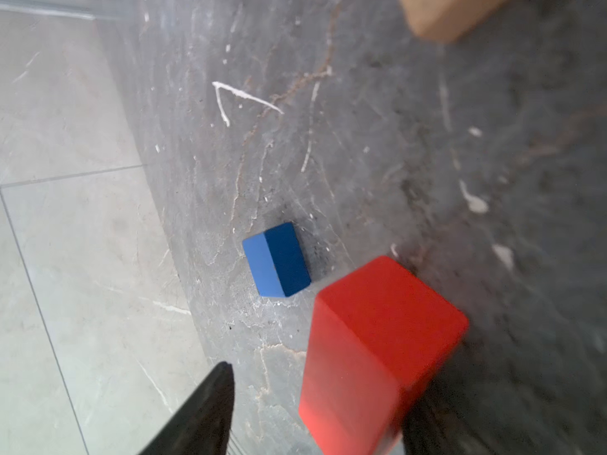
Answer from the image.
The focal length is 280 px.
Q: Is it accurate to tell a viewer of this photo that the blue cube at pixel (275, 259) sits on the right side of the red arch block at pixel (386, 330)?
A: No
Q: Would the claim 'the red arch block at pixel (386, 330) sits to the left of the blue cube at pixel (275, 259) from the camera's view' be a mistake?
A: Yes
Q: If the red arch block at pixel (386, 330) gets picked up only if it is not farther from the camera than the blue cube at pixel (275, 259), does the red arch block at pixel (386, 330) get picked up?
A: Yes
